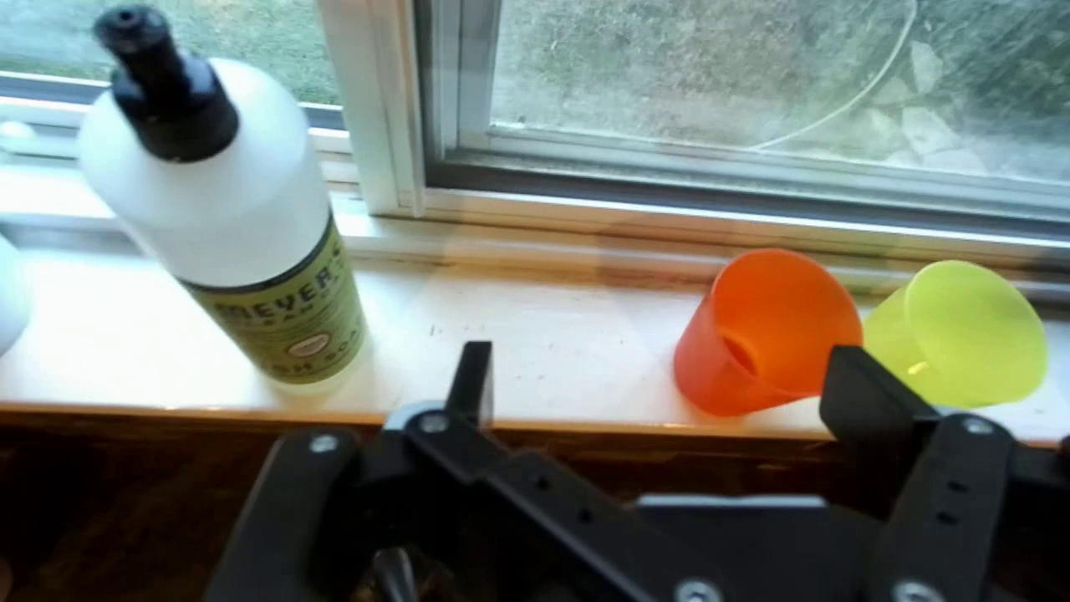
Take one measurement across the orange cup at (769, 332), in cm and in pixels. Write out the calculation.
Physical size ≈ 10.3 cm
Edges: (705, 413), (823, 267)
Apparent size = √((823 − 705)² + (413 − 267)²) = 188 px
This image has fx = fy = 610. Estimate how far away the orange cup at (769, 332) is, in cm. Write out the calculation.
Distance = focal length × physical size / apparent size = 610 × 10.3 / 188 = 33.4 cm
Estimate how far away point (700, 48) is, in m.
0.33
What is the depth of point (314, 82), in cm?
34.4
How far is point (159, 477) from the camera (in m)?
0.57
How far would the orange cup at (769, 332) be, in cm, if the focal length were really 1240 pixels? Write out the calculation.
Distance = focal length × physical size / apparent size = 1240 × 10.3 / 188 = 67.9 cm
